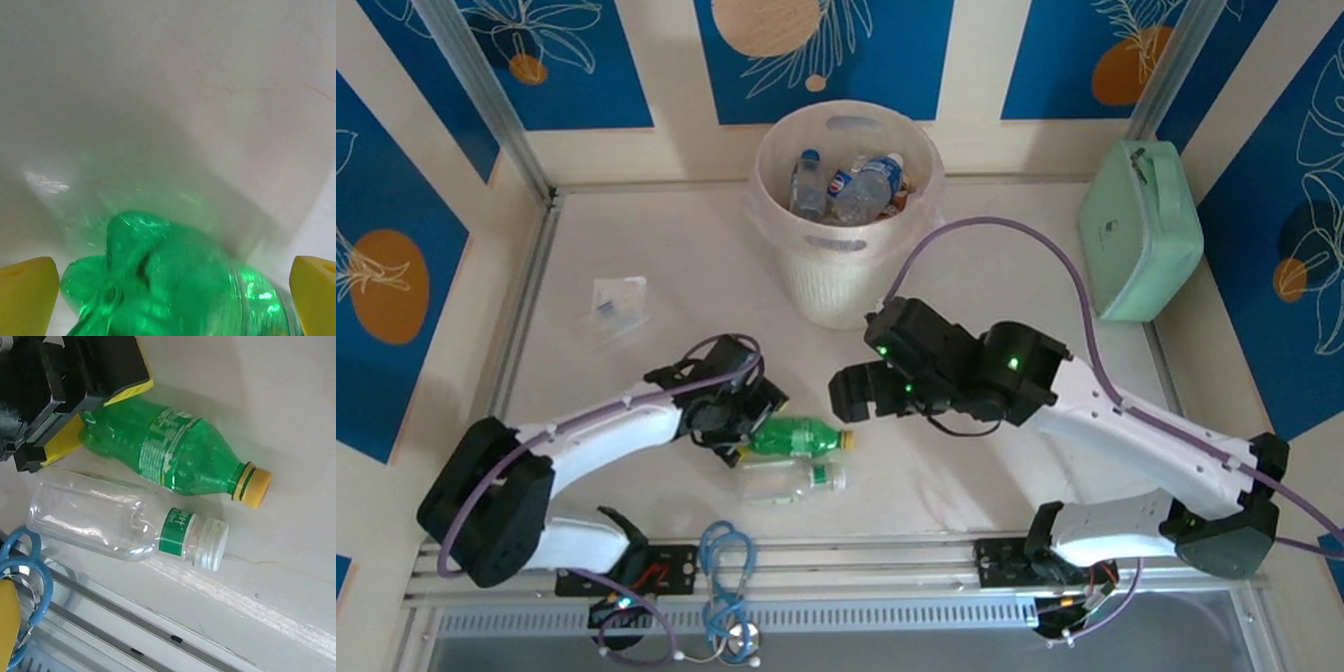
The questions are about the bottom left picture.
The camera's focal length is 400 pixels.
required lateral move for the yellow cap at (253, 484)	Right.
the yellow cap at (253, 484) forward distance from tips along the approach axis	7.3 inches.
